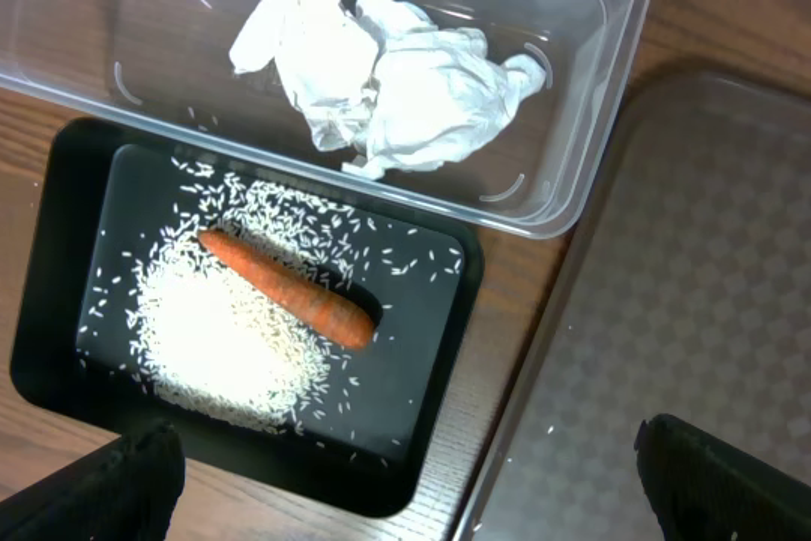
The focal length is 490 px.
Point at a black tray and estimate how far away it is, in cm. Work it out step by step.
Position in the image: (113, 181)
Edge pixels: (31, 259), (448, 379)
Apparent size = √((448 − 31)² + (379 − 259)²) = 434 px
Physical size ≈ 27.8 cm
Distance from the camera = focal length × physical size ÷ apparent size = 490 × 27.8 ÷ 434 = 31.4 cm
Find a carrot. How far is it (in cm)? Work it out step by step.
Position in the image: (323, 310)
Edge pixels: (201, 243), (370, 337)
Apparent size = √((370 − 201)² + (337 − 243)²) = 193 px
Physical size ≈ 12.7 cm
Distance from the camera = focal length × physical size ÷ apparent size = 490 × 12.7 ÷ 193 = 32.2 cm
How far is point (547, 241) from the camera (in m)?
0.31
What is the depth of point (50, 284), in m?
0.32
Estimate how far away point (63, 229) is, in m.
0.32
